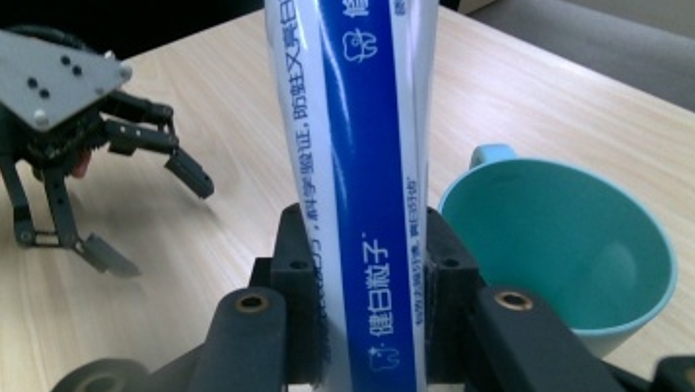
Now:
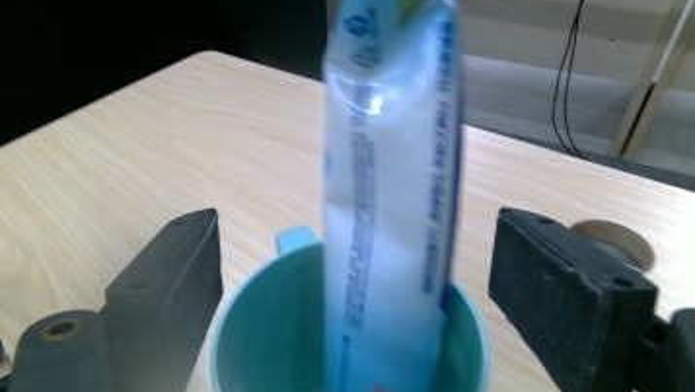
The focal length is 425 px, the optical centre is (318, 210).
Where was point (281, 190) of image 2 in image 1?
[437, 120]
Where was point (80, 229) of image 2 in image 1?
[255, 121]
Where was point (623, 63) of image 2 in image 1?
out of view
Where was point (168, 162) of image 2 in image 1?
hidden
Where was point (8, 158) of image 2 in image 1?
[187, 51]
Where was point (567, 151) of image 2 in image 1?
out of view
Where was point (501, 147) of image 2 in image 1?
[669, 117]
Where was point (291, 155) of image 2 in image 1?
[447, 89]
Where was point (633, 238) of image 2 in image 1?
out of view
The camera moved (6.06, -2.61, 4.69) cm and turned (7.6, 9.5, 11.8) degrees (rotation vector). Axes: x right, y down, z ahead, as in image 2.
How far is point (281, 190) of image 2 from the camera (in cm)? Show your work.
In image 1: (437, 120)
Lens distortion: small
Without the rotation = (437, 120) rotated by (-7.6, -9.5, -11.8) degrees = (348, 165)
Parallax in x = 348 - 281 = 67 px
Pixels from centre = 348 - 318 = 30 px
Depth = (focal length · move right - pixels from centre · move ahead) / parallax = (425 · 6.06 - 30 · 4.69) / 67 = (2575.5 - 140.7) / 67 = 2434.8 / 67 = 36.3 cm
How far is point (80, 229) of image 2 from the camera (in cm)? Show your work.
In image 1: (255, 121)
Lens distortion: small
Without the rotation = (255, 121) rotated by (-7.6, -9.5, -11.8) degrees = (171, 198)
Parallax in x = 171 - 80 = 91 px
Pixels from centre = 171 - 318 = -147 px
Depth = (focal length · move right - pixels from centre · move ahead) / parallax = (425 · 6.06 - (-147) · 4.69) / 91 = (2575.5 - (-689.43)) / 91 = 3264.93 / 91 = 35.9 cm
